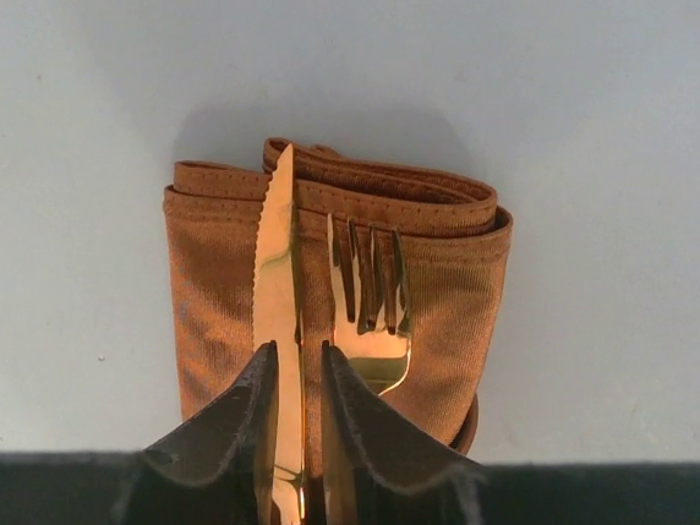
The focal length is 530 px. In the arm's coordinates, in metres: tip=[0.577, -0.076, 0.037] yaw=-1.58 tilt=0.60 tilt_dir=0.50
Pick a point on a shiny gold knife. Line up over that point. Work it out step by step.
Shiny gold knife: pixel (275, 274)
Going straight down, the gripper lands at: (298, 353)
Gap right in the image ~ -0.007 m
Gap up in the image ~ 0.024 m
Image right, in the arm's axes = (cos(yaw), sin(yaw)) = (cos(-1.58), sin(-1.58)) = (-0.009, -1.000)
Image up, in the arm's axes = (-sin(yaw), cos(yaw)) = (1.000, -0.009)
Move = gap right * image right + gap up * image up = -0.007 * (-0.009, -1.000) + 0.024 * (1.000, -0.009) = (0.024, 0.007) m
Target = tip + move = (0.577, -0.076) + (0.024, 0.007) = (0.601, -0.069) m
Length of the move = sqrt(0.024**2 + 0.007**2) = 0.025 m
Already lined up (within 0.02 m)? 0.025 >= 0.02, so no
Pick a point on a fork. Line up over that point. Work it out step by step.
Fork: pixel (370, 329)
Going straight down, the gripper lands at: (298, 353)
Gap right in the image ~ 0.020 m
Gap up in the image ~ 0.012 m
Image right, in the arm's axes = (cos(yaw), sin(yaw)) = (cos(-1.58), sin(-1.58)) = (-0.009, -1.000)
Image up, in the arm's axes = (-sin(yaw), cos(yaw)) = (1.000, -0.009)
Move = gap right * image right + gap up * image up = 0.020 * (-0.009, -1.000) + 0.012 * (1.000, -0.009) = (0.012, -0.020) m
Target = tip + move = (0.577, -0.076) + (0.012, -0.020) = (0.589, -0.096) m
Length of the move = sqrt(0.012**2 + (-0.020)**2) = 0.023 m
Already lined up (within 0.02 m)? 0.023 >= 0.02, so no
